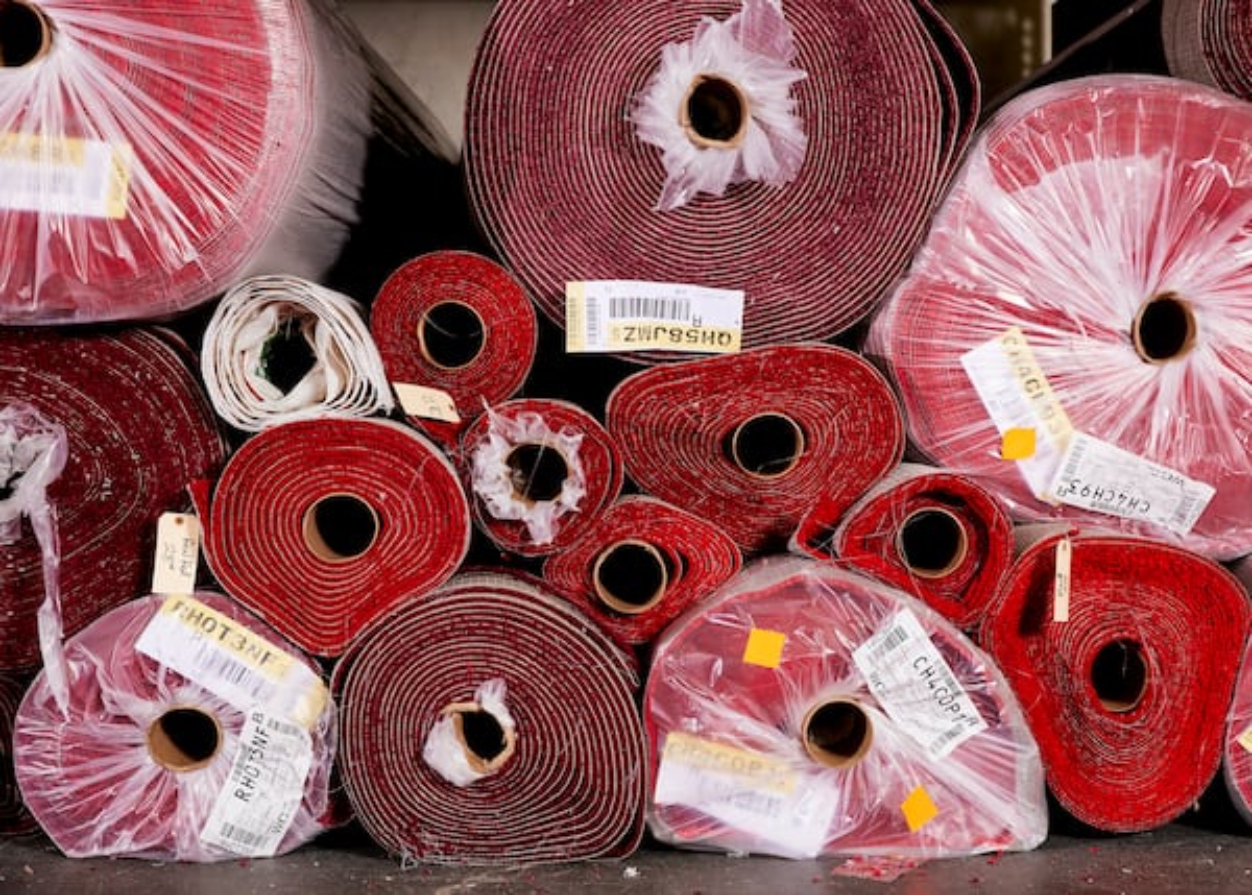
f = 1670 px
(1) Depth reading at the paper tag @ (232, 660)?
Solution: 1.95 m
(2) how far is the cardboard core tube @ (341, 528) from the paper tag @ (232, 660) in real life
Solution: 0.28 m
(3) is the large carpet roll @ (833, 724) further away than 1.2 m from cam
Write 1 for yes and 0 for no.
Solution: 1
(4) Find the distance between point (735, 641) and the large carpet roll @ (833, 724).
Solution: 0.21 m
